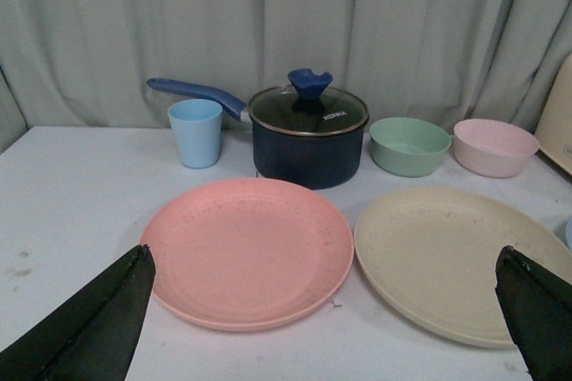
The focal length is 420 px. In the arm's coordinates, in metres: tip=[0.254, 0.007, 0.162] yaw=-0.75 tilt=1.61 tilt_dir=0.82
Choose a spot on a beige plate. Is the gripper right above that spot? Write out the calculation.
Beige plate: at (464, 259)
Going straight down, the gripper lands: below the image
Error right in the image: about 0.201 m
Error up in the image: about 0.270 m
Image right, in the arm's axes = (cos(yaw), sin(yaw)) = (cos(-0.75), sin(-0.75)) = (0.732, -0.682)
Image up, in the arm's axes = (-sin(yaw), cos(yaw)) = (0.682, 0.732)
Move = error right * image right + error up * image up = 0.201 * (0.732, -0.682) + 0.270 * (0.682, 0.732) = (0.331, 0.061) m
Target = tip + move = (0.254, 0.007) + (0.331, 0.061) = (0.585, 0.068) m
Distance to move = sqrt(0.331^2 + 0.061^2) = 0.337 m
Lined up (within 0.02 m)? 0.337 >= 0.02, so no
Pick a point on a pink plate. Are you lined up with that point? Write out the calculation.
Pink plate: at (247, 251)
Going straight down, the gripper lands: below the image
Error right in the image: about -0.034 m
Error up in the image: about 0.283 m
Image right, in the arm's axes = (cos(yaw), sin(yaw)) = (cos(-0.75), sin(-0.75)) = (0.732, -0.682)
Image up, in the arm's axes = (-sin(yaw), cos(yaw)) = (0.682, 0.732)
Move = error right * image right + error up * image up = -0.034 * (0.732, -0.682) + 0.283 * (0.682, 0.732) = (0.168, 0.230) m
Target = tip + move = (0.254, 0.007) + (0.168, 0.230) = (0.422, 0.237) m
Distance to move = sqrt(0.168^2 + 0.230^2) = 0.285 m
Lined up (within 0.02 m)? 0.285 >= 0.02, so no
